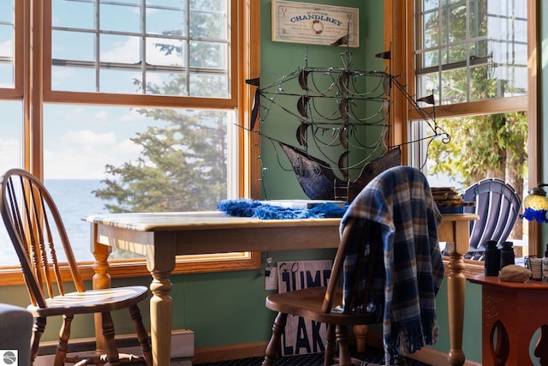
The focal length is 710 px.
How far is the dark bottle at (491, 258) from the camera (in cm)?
296.1
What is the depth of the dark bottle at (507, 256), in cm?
294.9
